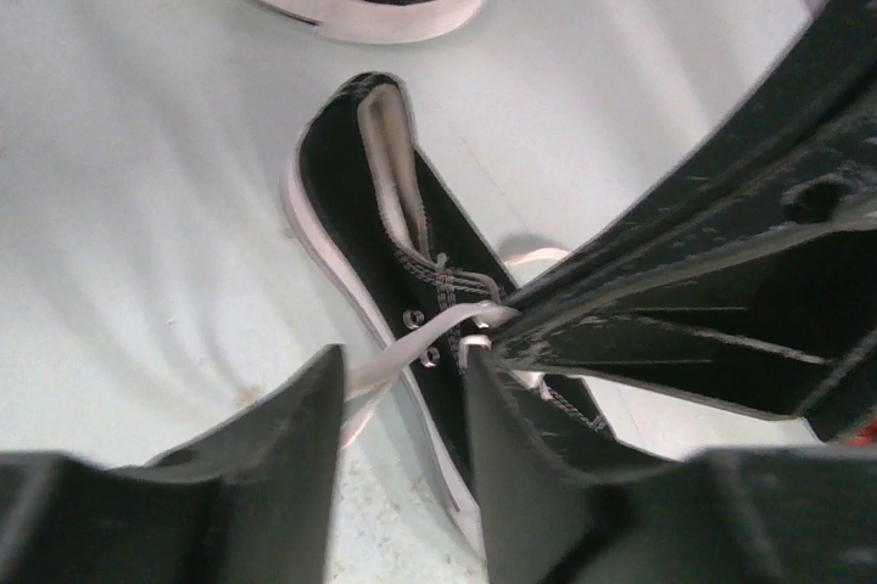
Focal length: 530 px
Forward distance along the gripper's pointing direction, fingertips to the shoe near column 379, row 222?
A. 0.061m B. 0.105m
A
